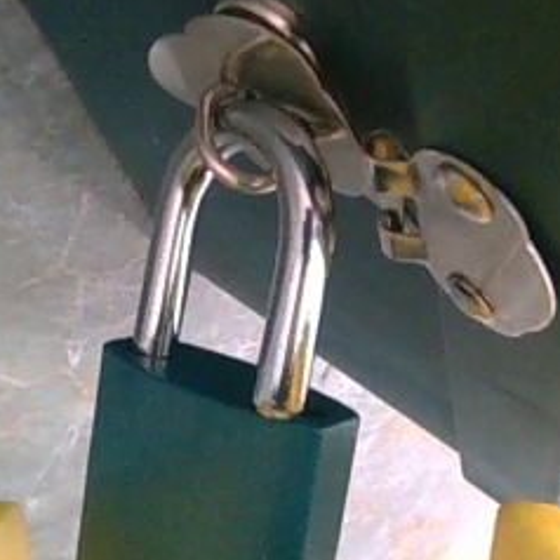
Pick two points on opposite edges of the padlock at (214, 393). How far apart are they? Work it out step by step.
True span ≈ 2.4 cm
Opposite edges: (102, 374), (357, 417)
Span in pixels = √((357 - 102)² + (417 - 374)²) = 259 px
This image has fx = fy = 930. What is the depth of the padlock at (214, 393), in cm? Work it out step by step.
Depth = focal length · true span / span in pixels = 930 · 2.4 / 259 = 8.6 cm
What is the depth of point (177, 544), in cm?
8.3
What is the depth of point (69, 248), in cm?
13.7
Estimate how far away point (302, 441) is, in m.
0.079
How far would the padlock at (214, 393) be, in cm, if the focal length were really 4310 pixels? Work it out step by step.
Depth = focal length · true span / span in pixels = 4310 · 2.4 / 259 = 39.9 cm
